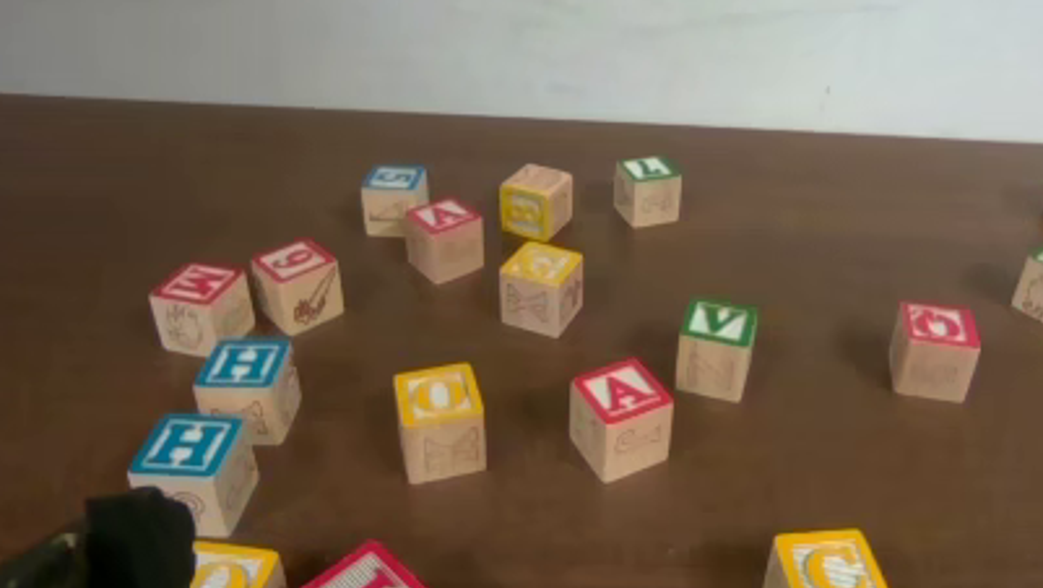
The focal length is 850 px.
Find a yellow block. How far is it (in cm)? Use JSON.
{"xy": [828, 565], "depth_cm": 26.1}
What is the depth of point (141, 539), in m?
0.083
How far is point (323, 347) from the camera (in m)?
0.390
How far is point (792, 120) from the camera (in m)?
0.626
